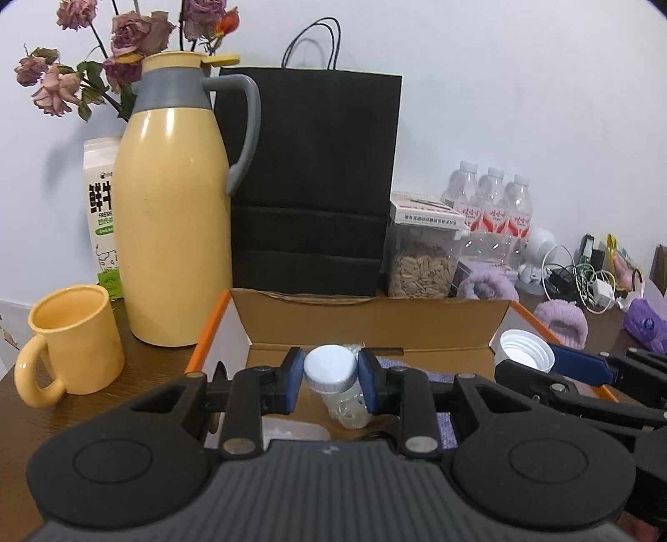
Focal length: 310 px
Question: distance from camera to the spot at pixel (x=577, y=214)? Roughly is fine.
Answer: Somewhere near 56 centimeters.

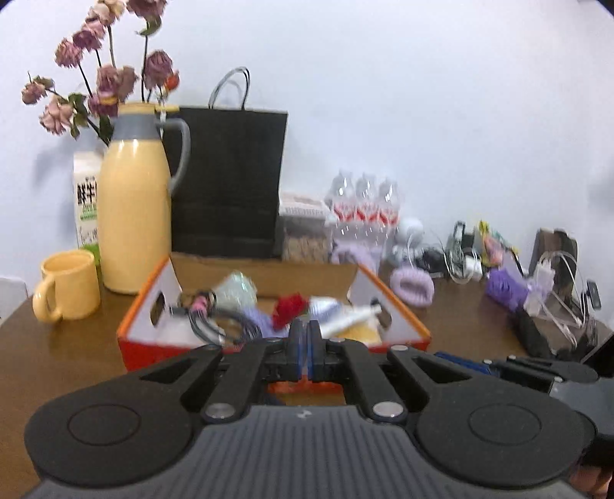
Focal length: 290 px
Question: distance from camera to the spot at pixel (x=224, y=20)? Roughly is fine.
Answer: Somewhere near 50 centimeters.

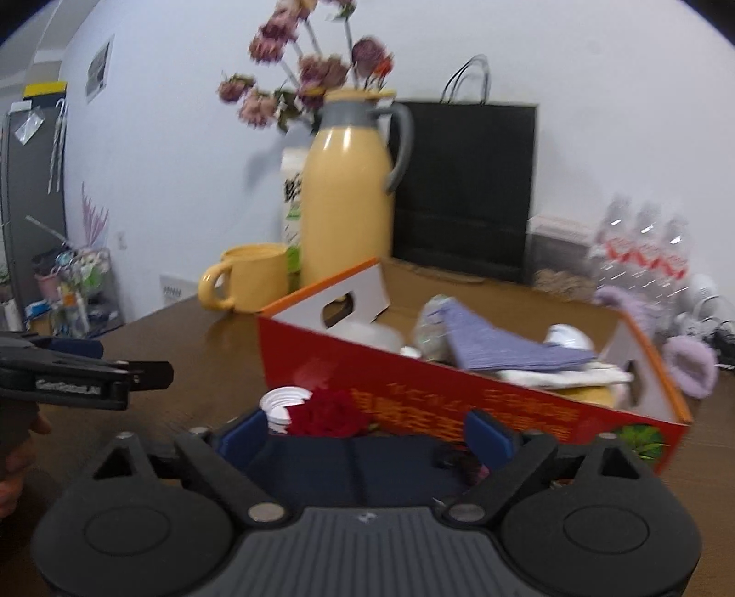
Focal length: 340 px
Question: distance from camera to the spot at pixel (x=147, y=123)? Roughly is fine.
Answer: Somewhere near 94 centimeters.

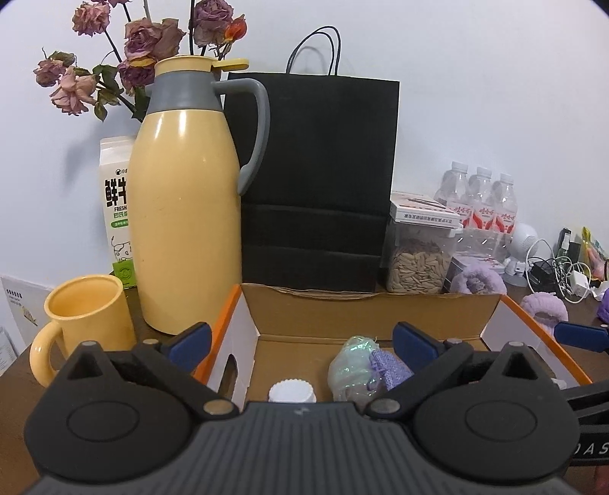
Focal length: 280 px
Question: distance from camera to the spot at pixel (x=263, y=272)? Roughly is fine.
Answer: Somewhere near 44 centimeters.

